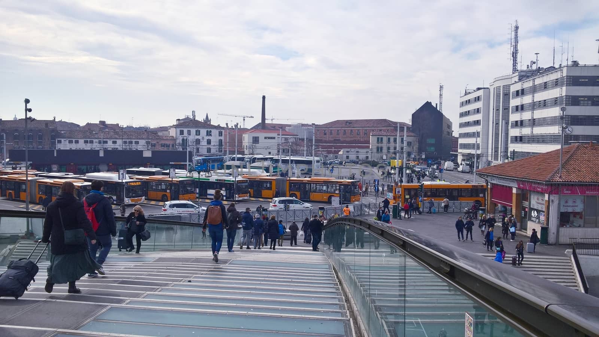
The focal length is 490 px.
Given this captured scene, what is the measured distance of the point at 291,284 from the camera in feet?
24.7

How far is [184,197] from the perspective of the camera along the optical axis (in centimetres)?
4134

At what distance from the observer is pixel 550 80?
52.8 metres

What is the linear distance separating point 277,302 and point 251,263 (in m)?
3.55

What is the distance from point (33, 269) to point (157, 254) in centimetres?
513

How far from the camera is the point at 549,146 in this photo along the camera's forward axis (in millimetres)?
53562

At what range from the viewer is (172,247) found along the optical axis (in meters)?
13.6

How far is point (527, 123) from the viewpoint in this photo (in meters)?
58.9

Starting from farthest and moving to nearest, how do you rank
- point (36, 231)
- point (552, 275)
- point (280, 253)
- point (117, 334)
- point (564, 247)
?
point (564, 247) → point (552, 275) → point (280, 253) → point (36, 231) → point (117, 334)

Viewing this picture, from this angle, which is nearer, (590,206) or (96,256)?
(96,256)

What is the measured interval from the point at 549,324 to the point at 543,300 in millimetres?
87

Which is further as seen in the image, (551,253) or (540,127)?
(540,127)

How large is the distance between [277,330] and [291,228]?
17159 millimetres

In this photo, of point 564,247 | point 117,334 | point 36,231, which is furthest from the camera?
point 564,247

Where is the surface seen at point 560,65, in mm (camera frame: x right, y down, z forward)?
(29450, -11632, 54938)

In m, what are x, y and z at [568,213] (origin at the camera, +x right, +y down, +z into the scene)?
(13.73, 2.29, 24.91)

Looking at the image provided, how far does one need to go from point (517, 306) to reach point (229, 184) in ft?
135

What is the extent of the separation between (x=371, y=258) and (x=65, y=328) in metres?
3.04

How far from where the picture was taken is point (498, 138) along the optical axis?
73625 millimetres

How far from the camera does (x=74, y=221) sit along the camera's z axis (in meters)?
5.86

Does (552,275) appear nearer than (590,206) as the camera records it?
Yes

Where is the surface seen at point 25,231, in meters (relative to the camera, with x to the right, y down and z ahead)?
(-4.40, 1.01, 7.81)

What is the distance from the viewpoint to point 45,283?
6793mm
